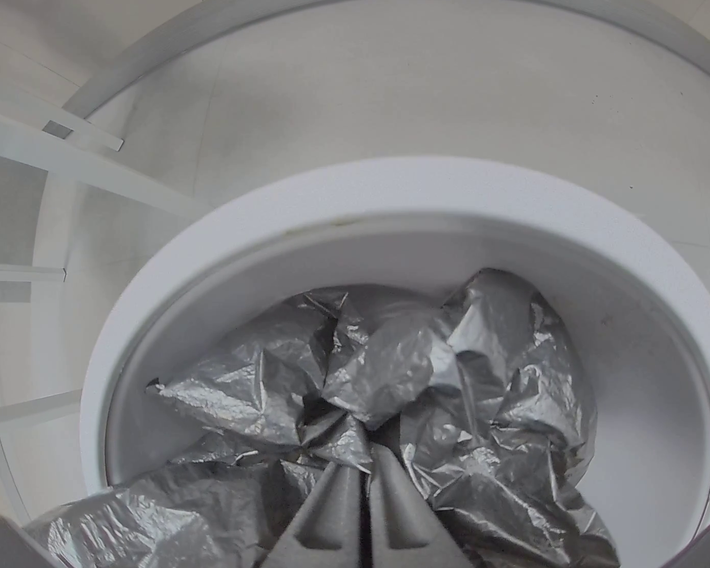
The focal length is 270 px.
point (457, 108) camera range	0.288 m
point (264, 76) camera distance	0.352 m
foreground pick, point (195, 119) vs point (185, 215)	point (185, 215)
distance camera to point (534, 88)	0.270 m
